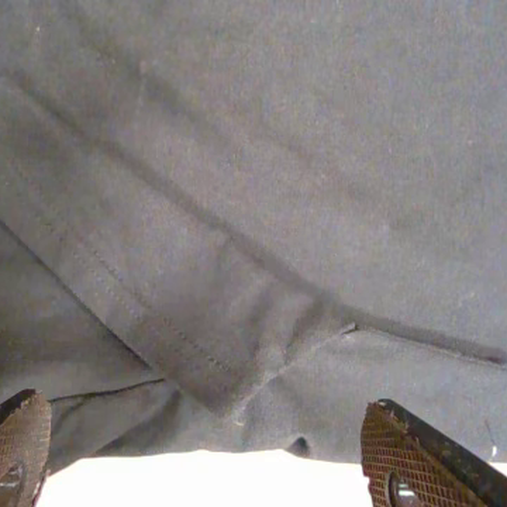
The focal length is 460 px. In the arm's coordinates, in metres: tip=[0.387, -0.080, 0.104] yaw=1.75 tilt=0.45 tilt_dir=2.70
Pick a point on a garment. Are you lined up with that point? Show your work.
Garment: at (218, 217)
Spot straight below the gripper: (138, 307)
Offset right in the picture ≈ 0.037 m
Offset up in the picture ≈ 0.040 m
Picture right, in the arm's axes = (cos(yaw), sin(yaw)) = (cos(1.75), sin(1.75)) = (-0.178, 0.984)
Picture up, in the arm's axes = (-sin(yaw), cos(yaw)) = (-0.984, -0.178)
Move = offset right × picture right + offset up × picture up = 0.037 × (-0.178, 0.984) + 0.040 × (-0.984, -0.178) = (-0.046, 0.029) m
Goal = tip + move = (0.387, -0.080) + (-0.046, 0.029) = (0.341, -0.051) m
Distance to move = √((-0.046)² + 0.029²) = 0.054 m
Lined up (within 0.02 m)? 0.054 ≥ 0.02, so no
